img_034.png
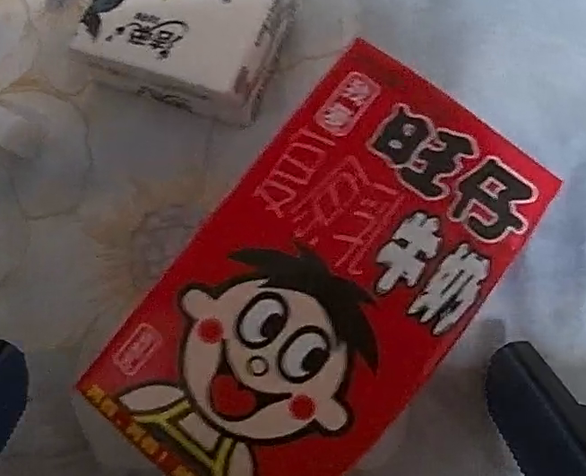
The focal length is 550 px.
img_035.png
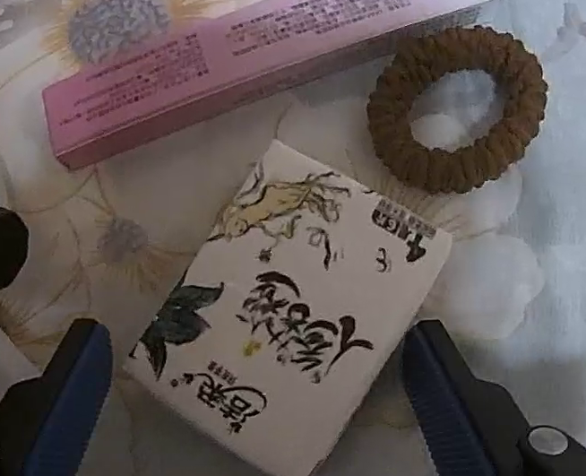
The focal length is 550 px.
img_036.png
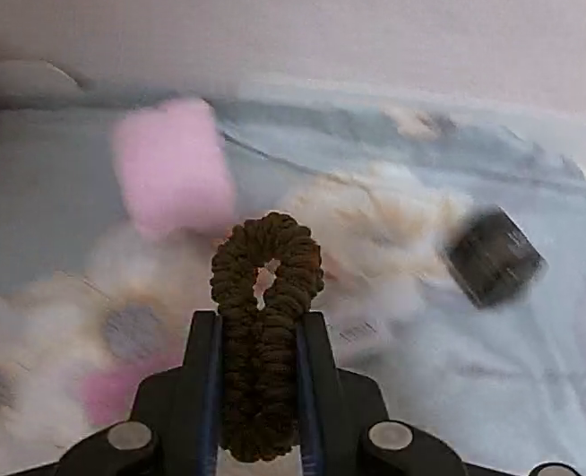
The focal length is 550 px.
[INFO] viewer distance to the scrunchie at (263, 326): 0.113 m
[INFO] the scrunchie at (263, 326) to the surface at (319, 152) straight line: 0.153 m
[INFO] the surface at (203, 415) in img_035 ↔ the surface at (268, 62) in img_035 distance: 0.074 m
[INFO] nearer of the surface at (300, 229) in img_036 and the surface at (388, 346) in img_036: the surface at (300, 229) in img_036
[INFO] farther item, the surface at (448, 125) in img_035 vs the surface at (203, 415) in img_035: the surface at (448, 125) in img_035
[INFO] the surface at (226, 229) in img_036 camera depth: 0.232 m
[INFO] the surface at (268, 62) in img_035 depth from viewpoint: 0.116 m
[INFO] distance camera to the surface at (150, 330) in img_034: 0.081 m
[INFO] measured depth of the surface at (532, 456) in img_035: 0.073 m
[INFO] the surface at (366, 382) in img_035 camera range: 0.092 m
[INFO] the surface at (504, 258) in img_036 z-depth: 0.192 m
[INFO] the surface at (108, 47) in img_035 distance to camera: 0.133 m
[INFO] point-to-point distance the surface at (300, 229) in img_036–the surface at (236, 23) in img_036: 0.130 m
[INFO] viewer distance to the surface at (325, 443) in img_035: 0.090 m
